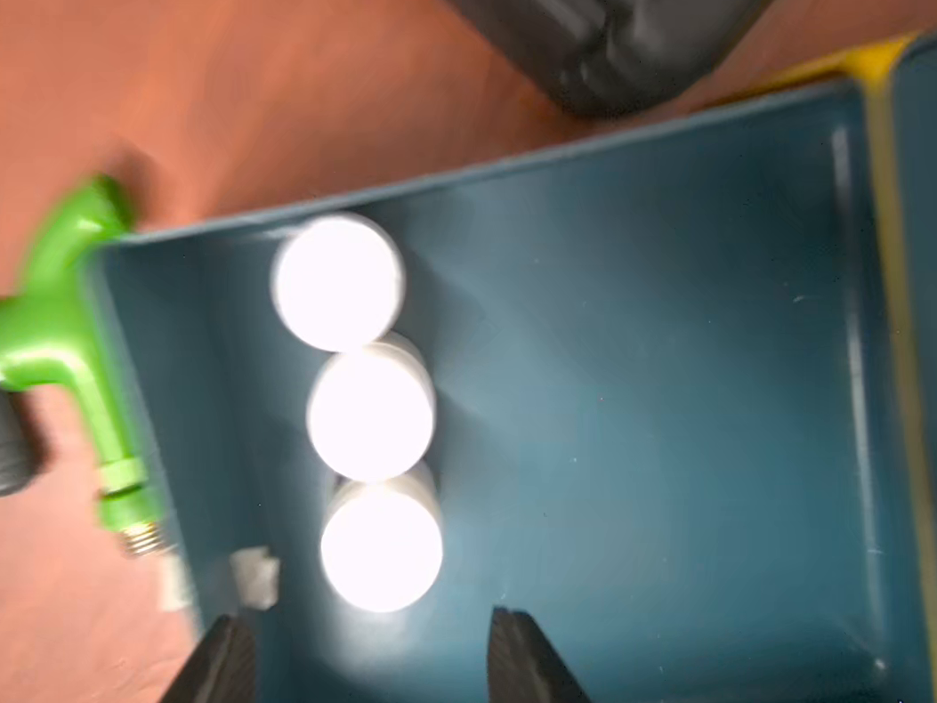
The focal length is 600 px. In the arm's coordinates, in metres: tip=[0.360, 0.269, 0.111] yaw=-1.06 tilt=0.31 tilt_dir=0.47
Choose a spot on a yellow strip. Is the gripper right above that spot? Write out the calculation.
Yellow strip: at (896, 306)
Spot straight below the gripper: (383, 481)
Error right in the image ≈ 0.099 m
Error up in the image ≈ 0.049 m
Image right, in the arm's axes = (cos(yaw), sin(yaw)) = (cos(-1.06), sin(-1.06)) = (0.489, -0.872)
Image up, in the arm's axes = (-sin(yaw), cos(yaw)) = (0.872, 0.489)
Move = error right × image right + error up × image up = 0.099 × (0.489, -0.872) + 0.049 × (0.872, 0.489) = (0.091, -0.062) m
New position = tip + move = (0.360, 0.269) + (0.091, -0.062) = (0.451, 0.207) m
Length of the move = √(0.091² + (-0.062)²) = 0.110 m
Lined up (within 0.02 m)? 0.110 ≥ 0.02, so no
